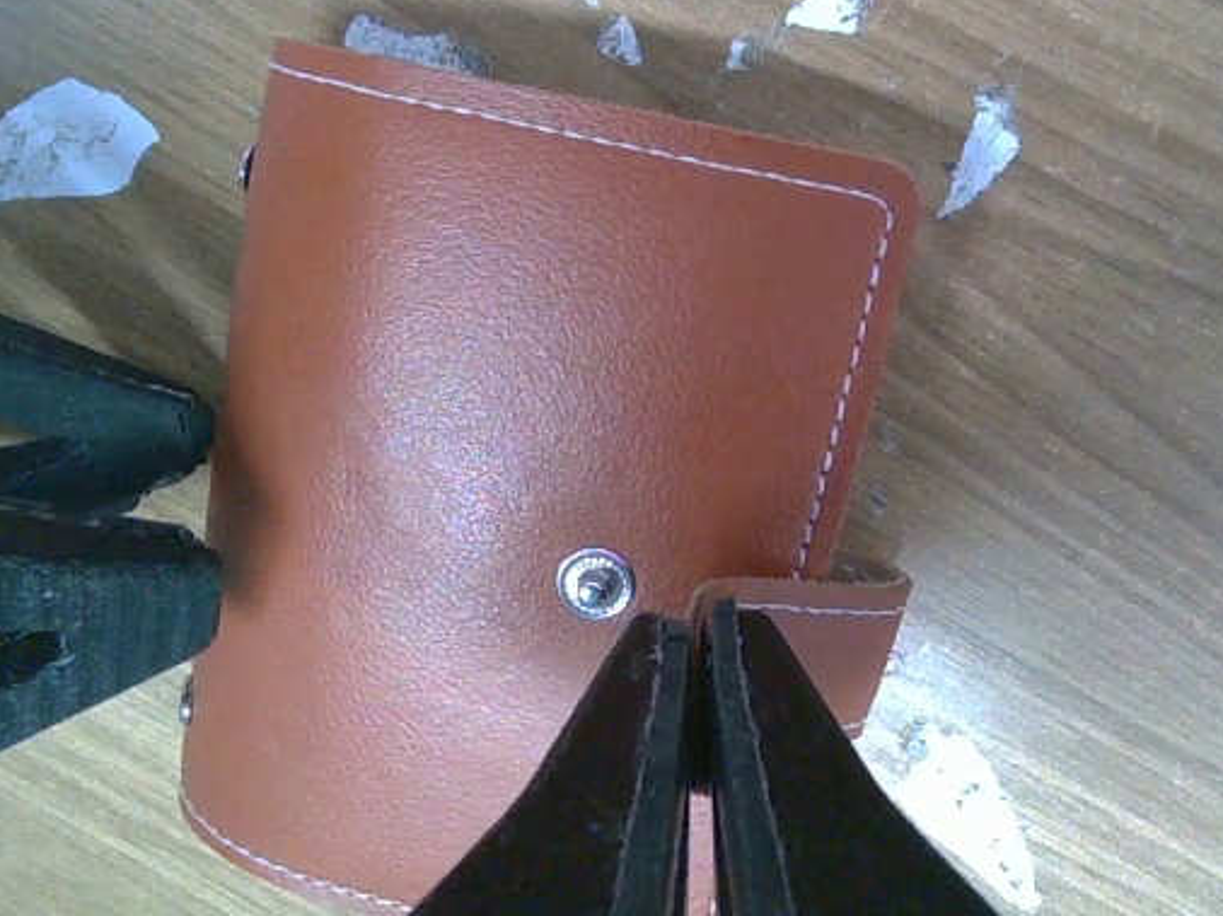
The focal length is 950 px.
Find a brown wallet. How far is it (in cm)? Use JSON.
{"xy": [557, 349], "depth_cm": 10.4}
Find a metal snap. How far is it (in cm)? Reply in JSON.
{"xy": [593, 578], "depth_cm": 10.8}
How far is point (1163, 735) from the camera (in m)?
0.120
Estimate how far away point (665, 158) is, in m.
0.100
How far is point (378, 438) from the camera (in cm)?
10.8
